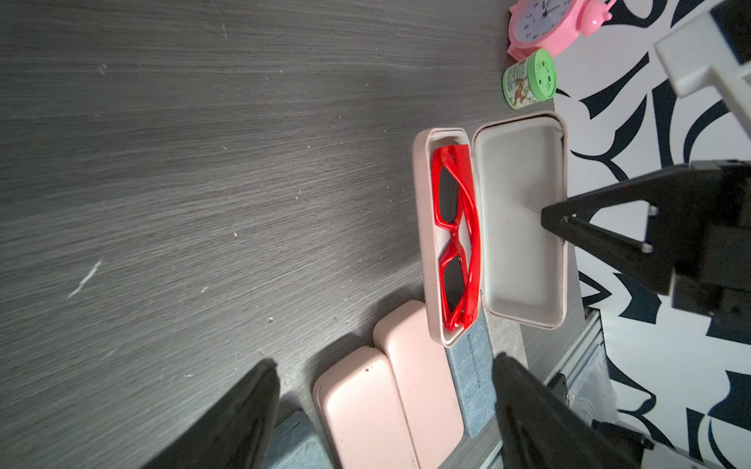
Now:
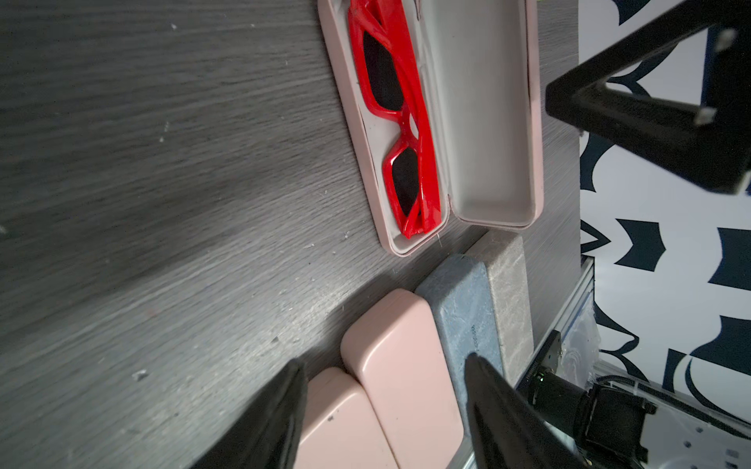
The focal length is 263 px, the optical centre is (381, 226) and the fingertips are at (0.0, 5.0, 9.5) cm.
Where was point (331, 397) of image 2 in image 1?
[367, 357]
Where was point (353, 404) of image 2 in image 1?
[380, 366]
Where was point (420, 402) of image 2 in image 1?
[427, 385]
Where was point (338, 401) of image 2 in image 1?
[372, 361]
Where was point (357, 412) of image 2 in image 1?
[383, 373]
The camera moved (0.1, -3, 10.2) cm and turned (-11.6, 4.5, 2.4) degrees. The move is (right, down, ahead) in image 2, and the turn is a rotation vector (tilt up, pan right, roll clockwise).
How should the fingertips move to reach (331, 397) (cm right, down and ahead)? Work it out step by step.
Same point in image 1: (367, 357)
Lens distortion: small
Corrected for the turn = (367, 357) rotated by (11.6, -4.5, -2.4) degrees = (352, 297)
Parallax in y = 297 − 397 = -100 px
Pixels from centre = 297 − 226 = 71 px
Depth = (focal length × move down − pixels from centre × move ahead) ÷ parallax = (263 × (-3) − 71 × 10.2) ÷ (-100) = (-789 − 724.2) ÷ (-100) = -1513.2 ÷ (-100) = 15.1 cm
Right of the camera ≈ -2.9 cm
Down from the camera ≈ 9.3 cm
Offset = (right, down, depth) − fingertips = (-2.9, 9.3, 15.1) − (0.0, 5.0, 9.5) = (-2.9, 4.3, 5.6) cm
Would the fingertips close on that exact spot? no
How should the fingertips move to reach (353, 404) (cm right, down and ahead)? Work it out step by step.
Same point in image 1: (380, 366)
Lens distortion: small
Corrected for the turn = (380, 366) rotated by (11.6, -4.5, -2.4) degrees = (364, 304)
Parallax in y = 304 − 404 = -100 px
Pixels from centre = 304 − 226 = 78 px
Depth = (focal length × move down − pixels from centre × move ahead) ÷ parallax = (263 × (-3) − 78 × 10.2) ÷ (-100) = (-789 − 795.6) ÷ (-100) = -1584.6 ÷ (-100) = 15.8 cm
Right of the camera ≈ -1.7 cm
Down from the camera ≈ 10.1 cm
Offset = (right, down, depth) − fingertips = (-1.7, 10.1, 15.8) − (0.0, 5.0, 9.5) = (-1.7, 5.1, 6.3) cm
Would the fingertips close on that exact spot? no
